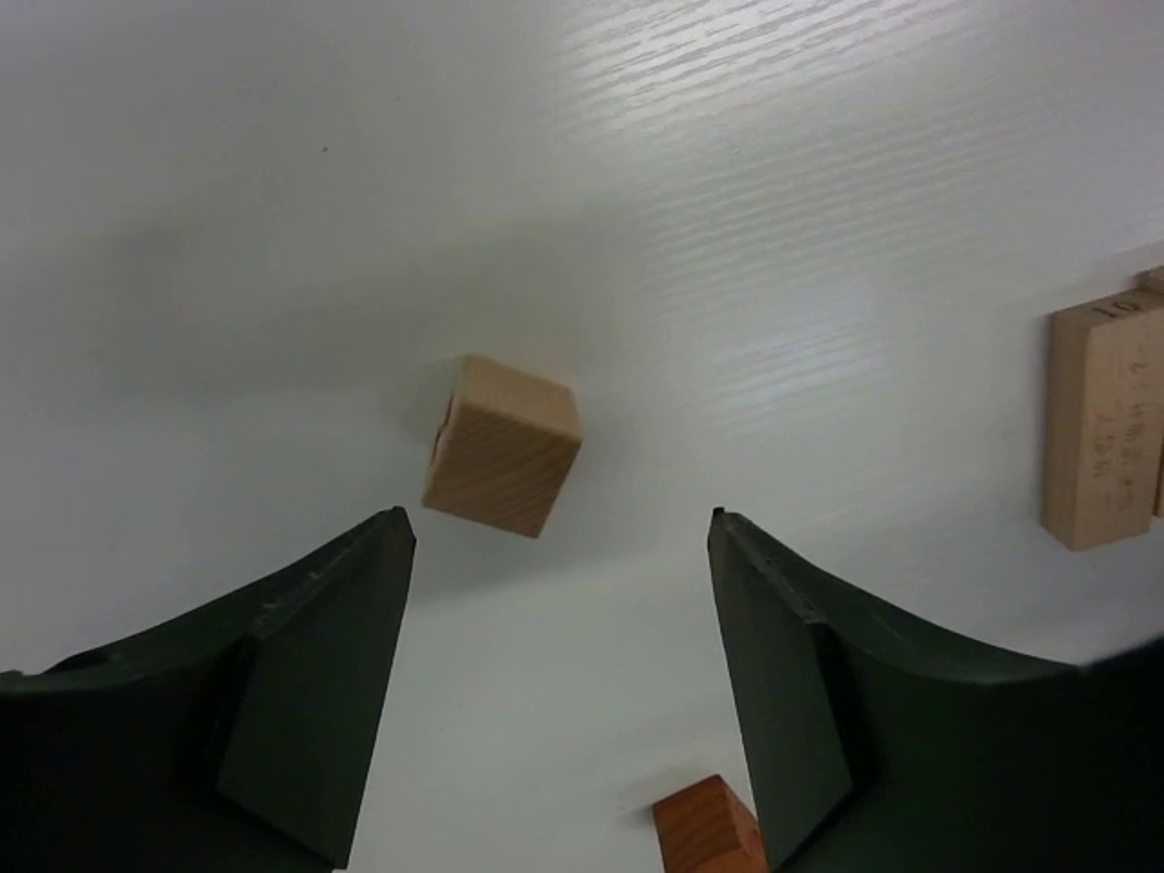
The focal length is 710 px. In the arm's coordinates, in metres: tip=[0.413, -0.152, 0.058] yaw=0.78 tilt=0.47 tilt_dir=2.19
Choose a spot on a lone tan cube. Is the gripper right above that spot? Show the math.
Lone tan cube: pixel (504, 446)
Where the gripper would land: (552, 482)
Gap right in the picture ≈ -0.011 m
Gap up in the picture ≈ 0.009 m
Picture right, in the arm's axes = (cos(yaw), sin(yaw)) = (cos(0.78), sin(0.78)) = (0.711, 0.703)
Picture up, in the arm's axes = (-sin(yaw), cos(yaw)) = (-0.703, 0.711)
Move = gap right × picture right + gap up × picture up = -0.011 × (0.711, 0.703) + 0.009 × (-0.703, 0.711) = (-0.014, -0.001) m
Goal = tip + move = (0.413, -0.152) + (-0.014, -0.001) = (0.399, -0.153) m
Distance to move = √((-0.014)² + (-0.001)²) = 0.014 m
Lined up (within 0.02 m)? 0.014 < 0.02, so yes
